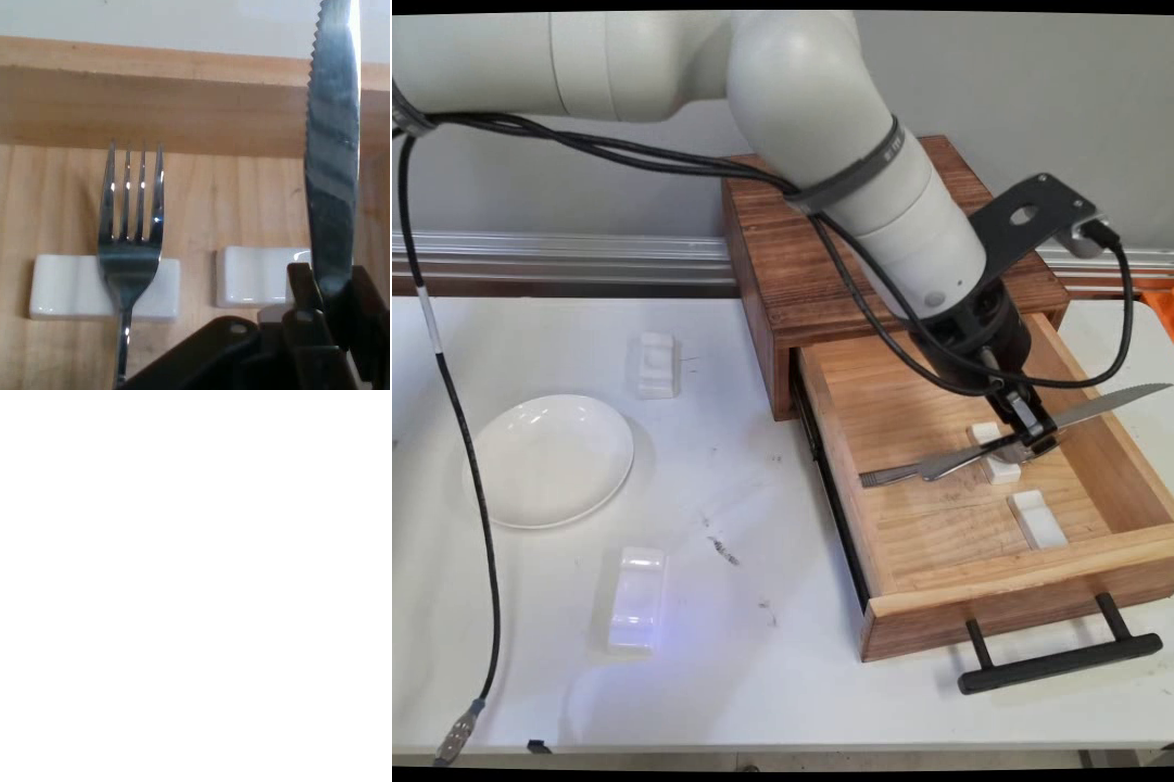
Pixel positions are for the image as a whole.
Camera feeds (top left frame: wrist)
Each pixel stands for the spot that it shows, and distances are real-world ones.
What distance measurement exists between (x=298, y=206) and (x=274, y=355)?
0.24m

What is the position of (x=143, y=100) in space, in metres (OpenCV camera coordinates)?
(-0.026, -0.048, 0.310)

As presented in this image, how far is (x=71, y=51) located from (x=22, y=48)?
0.02 metres

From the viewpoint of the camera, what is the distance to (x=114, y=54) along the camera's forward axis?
0.946ft

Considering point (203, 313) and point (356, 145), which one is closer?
point (356, 145)

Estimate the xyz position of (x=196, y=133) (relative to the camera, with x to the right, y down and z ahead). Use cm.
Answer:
(0.1, -3.5, 34.7)

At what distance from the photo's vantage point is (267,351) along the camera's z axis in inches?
5.35

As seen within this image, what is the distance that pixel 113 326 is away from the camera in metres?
0.33

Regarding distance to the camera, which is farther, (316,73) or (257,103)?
(257,103)

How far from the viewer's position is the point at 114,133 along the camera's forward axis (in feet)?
1.14

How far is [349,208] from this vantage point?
164 millimetres

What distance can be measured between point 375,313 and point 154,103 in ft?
0.64

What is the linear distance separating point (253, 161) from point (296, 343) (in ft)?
0.84

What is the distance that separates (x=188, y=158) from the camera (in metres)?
0.37

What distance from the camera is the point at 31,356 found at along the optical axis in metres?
0.33

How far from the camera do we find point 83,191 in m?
0.36

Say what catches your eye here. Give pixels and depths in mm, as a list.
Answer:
- serrated knife (336, 151): 161 mm

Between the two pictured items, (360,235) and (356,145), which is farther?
(360,235)
